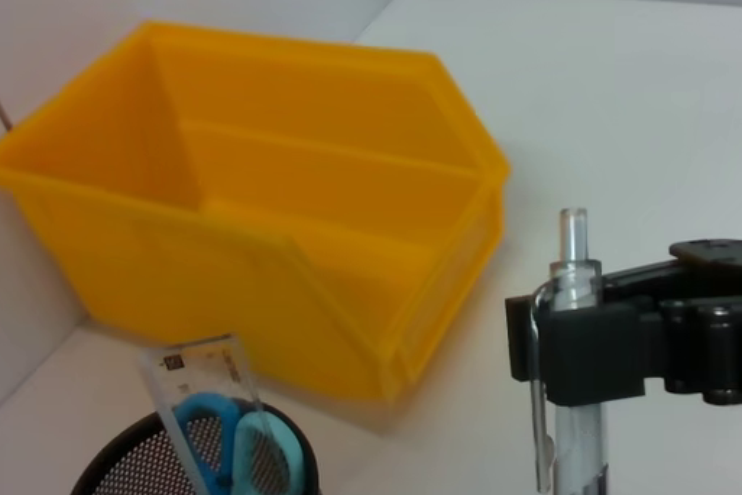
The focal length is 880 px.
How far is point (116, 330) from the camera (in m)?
0.493
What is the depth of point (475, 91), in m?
0.610
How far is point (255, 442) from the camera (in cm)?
28.7
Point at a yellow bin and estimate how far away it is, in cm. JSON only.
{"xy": [291, 194], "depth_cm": 51.8}
